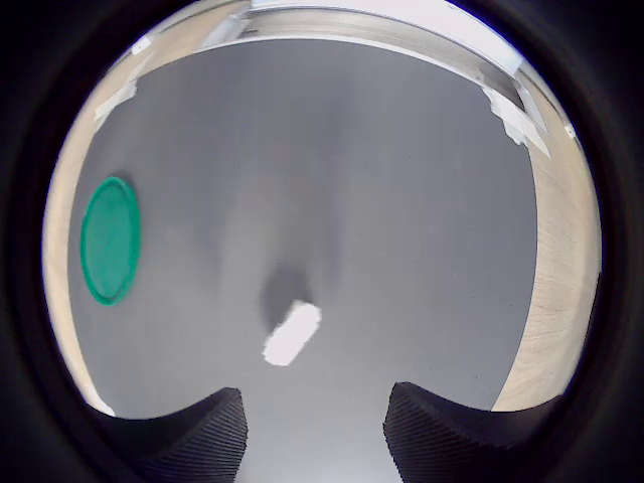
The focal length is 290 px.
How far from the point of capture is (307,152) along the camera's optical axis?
131mm

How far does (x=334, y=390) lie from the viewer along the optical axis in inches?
5.02

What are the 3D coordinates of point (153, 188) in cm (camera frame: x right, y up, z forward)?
(-9.8, 3.5, 12.8)

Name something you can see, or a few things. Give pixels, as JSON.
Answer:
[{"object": "terminal", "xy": [293, 333]}]

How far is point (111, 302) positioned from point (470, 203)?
0.224m

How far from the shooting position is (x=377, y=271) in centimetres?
13.0

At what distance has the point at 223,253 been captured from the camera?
5.04 inches

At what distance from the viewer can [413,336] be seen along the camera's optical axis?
5.10 inches

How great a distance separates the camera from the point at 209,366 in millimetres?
126

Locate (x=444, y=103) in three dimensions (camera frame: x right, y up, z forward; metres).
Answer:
(0.074, 0.091, 0.135)

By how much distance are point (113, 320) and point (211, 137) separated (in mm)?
138

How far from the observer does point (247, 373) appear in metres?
0.127

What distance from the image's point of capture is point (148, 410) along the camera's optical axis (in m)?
0.122

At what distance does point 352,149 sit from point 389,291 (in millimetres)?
70

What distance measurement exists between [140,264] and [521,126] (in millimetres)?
288
